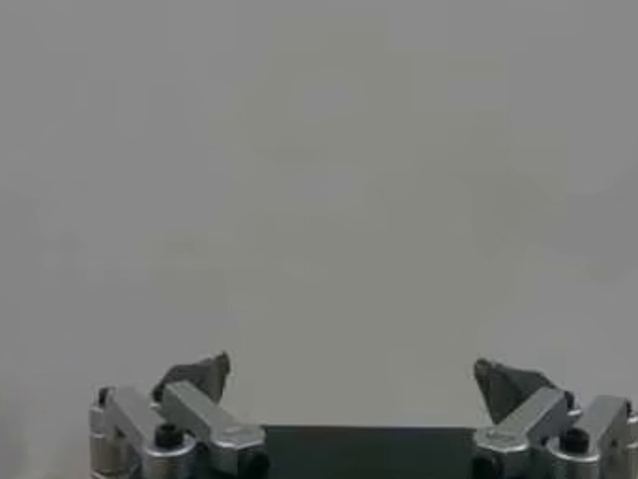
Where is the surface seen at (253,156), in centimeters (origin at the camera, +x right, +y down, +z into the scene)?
(-7.1, -9.1, 67.3)

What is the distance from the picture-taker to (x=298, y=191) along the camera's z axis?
0.668m

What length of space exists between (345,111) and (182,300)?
0.894 feet

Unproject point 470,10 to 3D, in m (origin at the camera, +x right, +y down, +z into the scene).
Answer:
(0.163, -0.246, 0.648)

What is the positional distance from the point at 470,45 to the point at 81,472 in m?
0.634

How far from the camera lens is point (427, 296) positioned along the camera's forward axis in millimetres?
653

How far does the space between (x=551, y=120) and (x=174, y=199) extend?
41.4 cm

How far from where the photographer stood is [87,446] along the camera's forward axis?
2.281 ft

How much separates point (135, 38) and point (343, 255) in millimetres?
337

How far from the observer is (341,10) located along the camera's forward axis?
661mm

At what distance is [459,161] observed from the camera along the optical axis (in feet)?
2.128

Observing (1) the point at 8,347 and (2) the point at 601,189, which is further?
(1) the point at 8,347

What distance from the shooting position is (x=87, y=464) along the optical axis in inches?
27.40

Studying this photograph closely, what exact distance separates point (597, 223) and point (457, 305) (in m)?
0.169

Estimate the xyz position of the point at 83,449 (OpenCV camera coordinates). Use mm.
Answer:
(-262, 233, 696)

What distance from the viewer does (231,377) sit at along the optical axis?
2.221ft

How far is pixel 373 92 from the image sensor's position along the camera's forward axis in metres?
0.658

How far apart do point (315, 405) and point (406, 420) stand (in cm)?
9.9

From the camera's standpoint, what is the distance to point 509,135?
2.111ft
